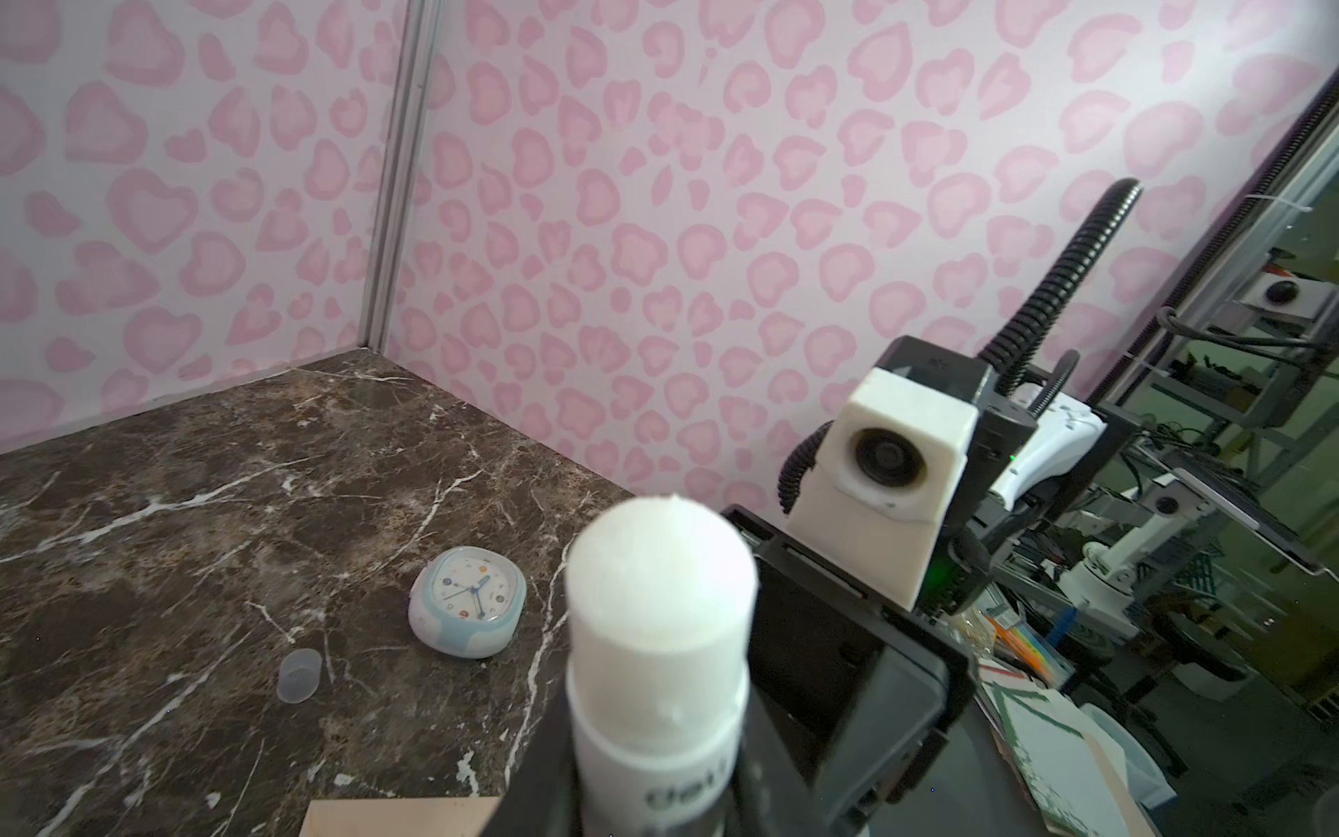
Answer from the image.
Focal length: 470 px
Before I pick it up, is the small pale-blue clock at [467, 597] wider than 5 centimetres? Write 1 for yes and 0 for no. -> 1
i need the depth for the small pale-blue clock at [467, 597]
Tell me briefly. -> The z-distance from the camera to the small pale-blue clock at [467, 597] is 43.8 centimetres.
